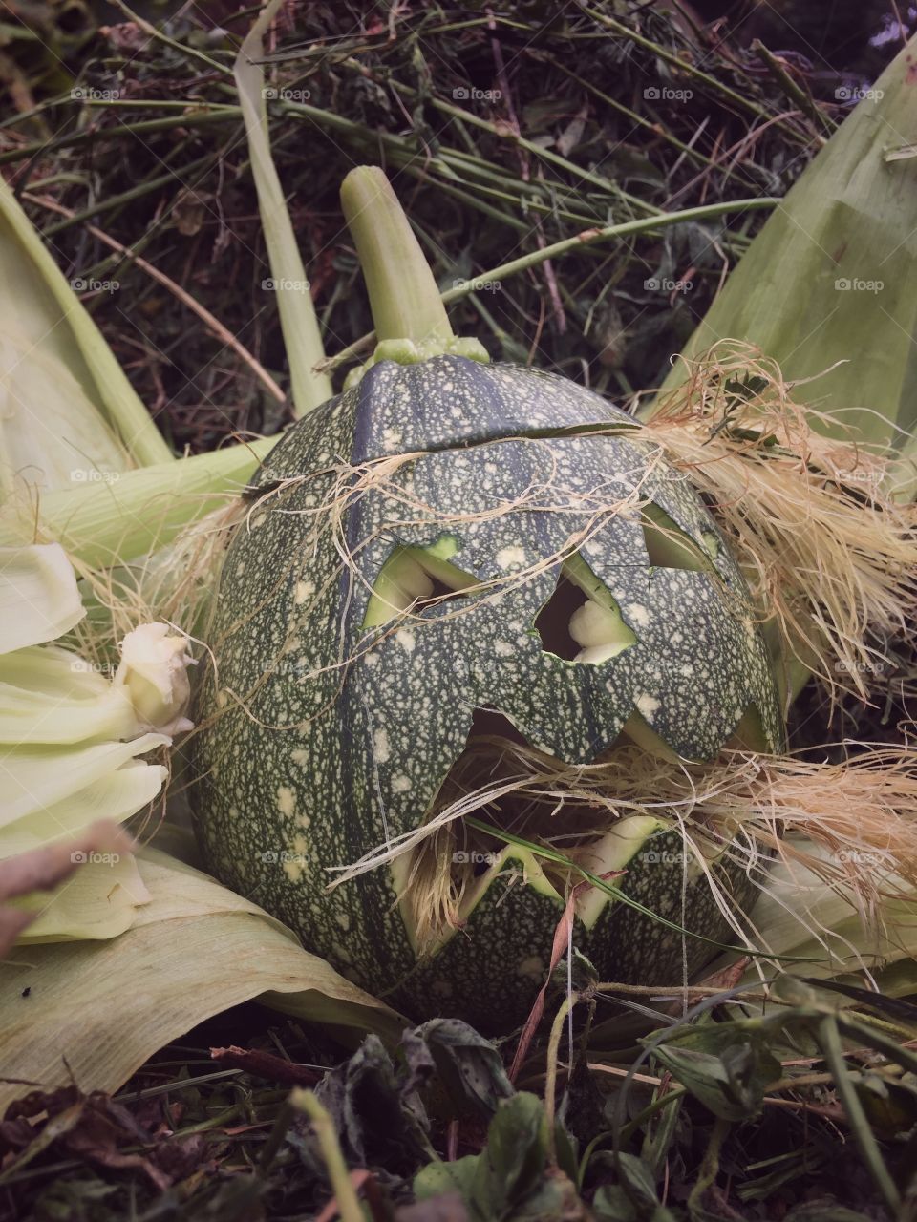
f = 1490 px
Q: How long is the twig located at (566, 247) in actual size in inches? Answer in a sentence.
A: Measured end to end, the twig located at (566, 247) is approximately 7.6 in.
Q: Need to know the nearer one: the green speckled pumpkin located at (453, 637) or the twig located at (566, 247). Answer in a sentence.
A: In this photo, of the green speckled pumpkin located at (453, 637) and the twig located at (566, 247), the one closer to the camera is the green speckled pumpkin.
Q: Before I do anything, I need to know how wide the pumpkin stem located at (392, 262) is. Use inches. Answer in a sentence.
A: The estimated width of the pumpkin stem located at (392, 262) is 0.9 in.
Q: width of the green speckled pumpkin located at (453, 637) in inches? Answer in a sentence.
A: The width of the green speckled pumpkin located at (453, 637) is 7.8 in.
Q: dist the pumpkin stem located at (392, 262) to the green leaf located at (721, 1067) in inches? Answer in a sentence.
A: Measured in 3D, the distance from the pumpkin stem located at (392, 262) to the green leaf located at (721, 1067) is 11.6 in.
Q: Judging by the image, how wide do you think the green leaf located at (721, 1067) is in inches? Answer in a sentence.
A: Side to side, the width of the green leaf located at (721, 1067) is about 1.2 in.
